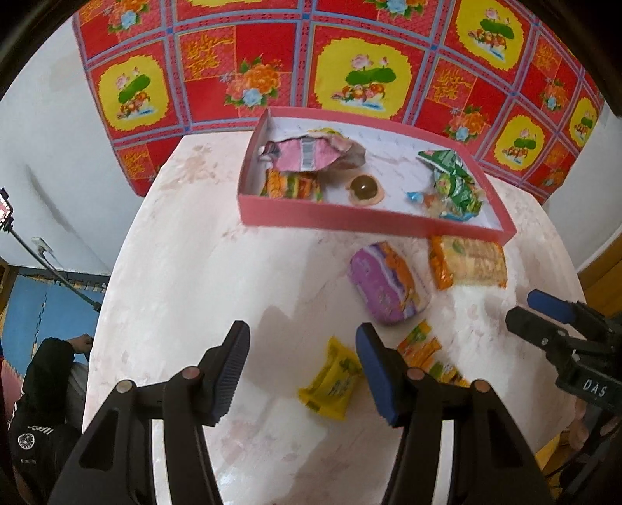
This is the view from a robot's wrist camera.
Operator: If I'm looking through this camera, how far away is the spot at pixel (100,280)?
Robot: about 655 millimetres
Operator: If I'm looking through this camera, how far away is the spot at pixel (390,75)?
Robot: about 198 millimetres
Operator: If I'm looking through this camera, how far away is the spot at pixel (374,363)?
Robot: about 87 millimetres
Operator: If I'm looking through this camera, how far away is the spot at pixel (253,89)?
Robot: about 220 millimetres
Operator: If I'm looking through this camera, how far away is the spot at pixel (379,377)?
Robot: about 79 millimetres
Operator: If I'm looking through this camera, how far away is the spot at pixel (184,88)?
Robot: about 202 millimetres
